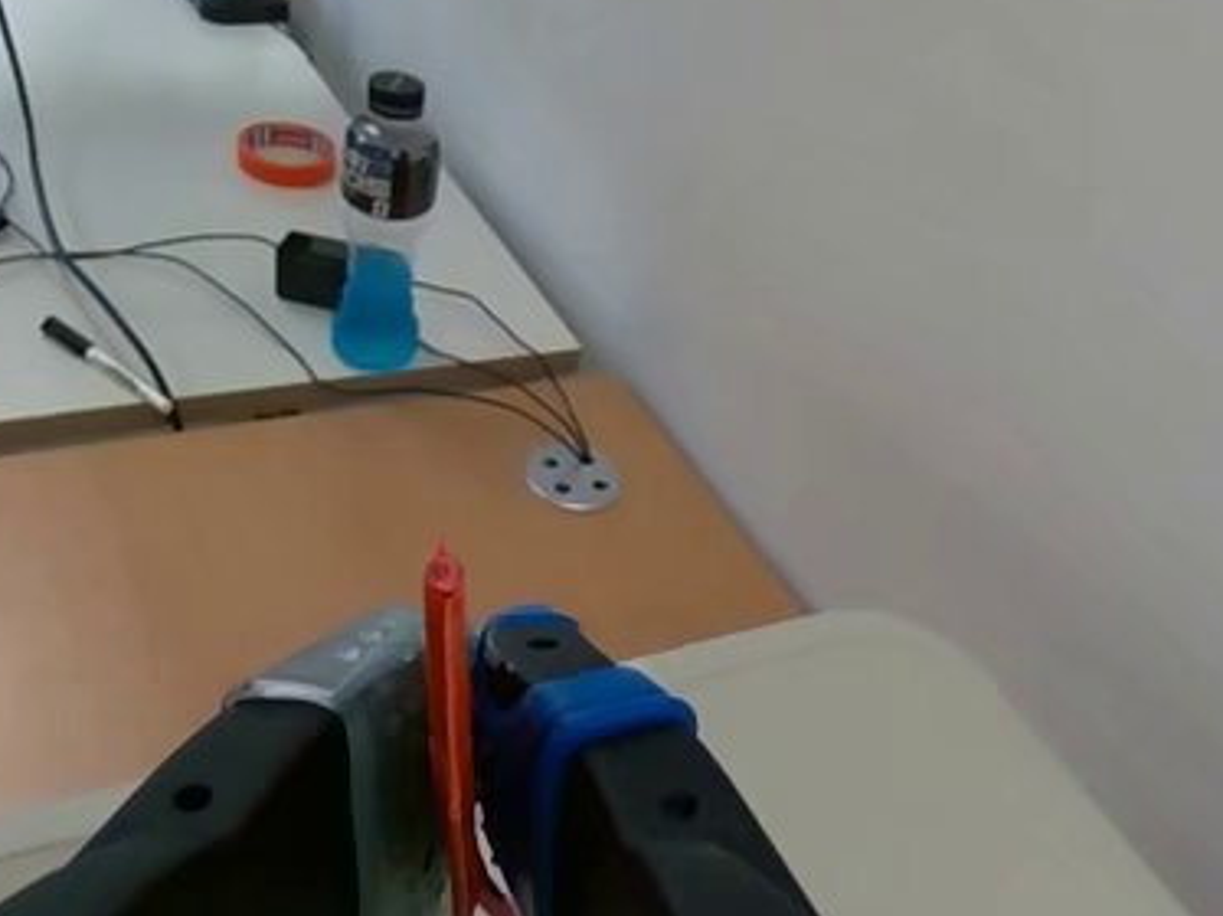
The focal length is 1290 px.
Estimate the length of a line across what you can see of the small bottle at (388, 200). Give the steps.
True span: about 22.5 cm
Edge pixels: (381, 371), (394, 74)
Span in pixels = sqrt((394 - 381)^2 + (371 - 74)^2) = 297 px
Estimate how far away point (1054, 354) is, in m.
0.68
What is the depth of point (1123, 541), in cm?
67.2
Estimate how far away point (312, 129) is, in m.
1.22
